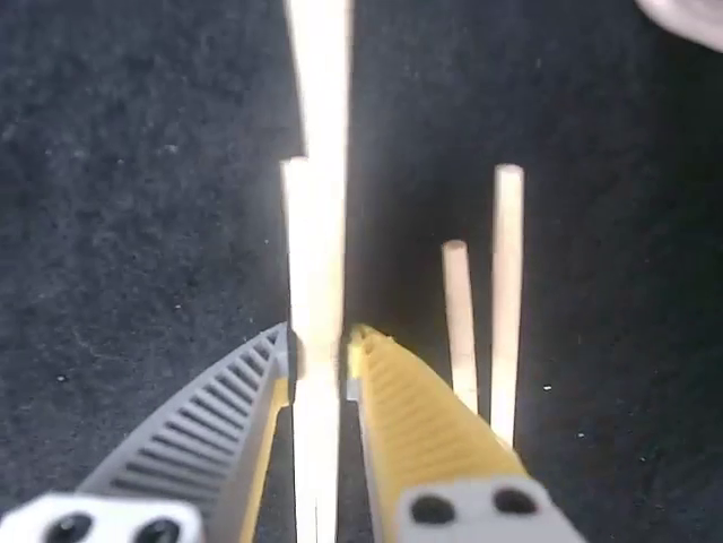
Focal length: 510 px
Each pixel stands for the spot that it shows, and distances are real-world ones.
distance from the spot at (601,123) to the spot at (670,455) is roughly 9.8 cm
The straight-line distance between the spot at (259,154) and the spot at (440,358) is 6.2 cm.
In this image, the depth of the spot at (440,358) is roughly 12.0 cm.
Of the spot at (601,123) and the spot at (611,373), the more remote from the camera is the spot at (611,373).
